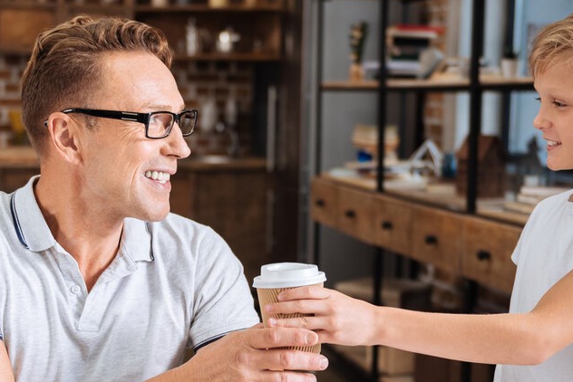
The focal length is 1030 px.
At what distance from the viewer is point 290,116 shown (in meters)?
5.79

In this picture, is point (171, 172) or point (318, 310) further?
point (171, 172)

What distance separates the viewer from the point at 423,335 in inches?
59.5

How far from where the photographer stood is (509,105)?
15.3 ft

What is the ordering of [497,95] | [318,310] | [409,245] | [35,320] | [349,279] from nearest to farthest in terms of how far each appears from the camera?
[318,310] < [35,320] < [409,245] < [497,95] < [349,279]

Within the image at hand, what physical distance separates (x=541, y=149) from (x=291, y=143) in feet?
7.02

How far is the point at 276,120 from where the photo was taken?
20.1 ft

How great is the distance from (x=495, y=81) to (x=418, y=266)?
6.51ft

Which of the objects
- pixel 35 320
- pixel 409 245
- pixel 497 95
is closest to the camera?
pixel 35 320

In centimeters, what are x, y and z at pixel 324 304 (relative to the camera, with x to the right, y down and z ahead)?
(5, 15, 133)

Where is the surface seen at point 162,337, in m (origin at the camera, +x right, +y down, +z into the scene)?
(-0.21, 0.24, 1.70)

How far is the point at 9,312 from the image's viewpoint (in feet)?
5.26

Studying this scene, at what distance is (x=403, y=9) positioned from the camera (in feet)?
18.0

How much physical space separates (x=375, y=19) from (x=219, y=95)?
59.1 inches

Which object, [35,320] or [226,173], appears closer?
[35,320]

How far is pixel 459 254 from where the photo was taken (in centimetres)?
360

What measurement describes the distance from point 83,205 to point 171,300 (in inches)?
8.5

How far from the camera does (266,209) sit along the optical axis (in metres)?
6.07

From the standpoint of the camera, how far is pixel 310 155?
5.60m

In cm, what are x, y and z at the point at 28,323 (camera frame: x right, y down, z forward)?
(-40, 21, 161)

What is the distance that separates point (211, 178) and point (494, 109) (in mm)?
1881

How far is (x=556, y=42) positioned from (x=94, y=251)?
845 millimetres

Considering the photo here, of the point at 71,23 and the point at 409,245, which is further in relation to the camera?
the point at 409,245
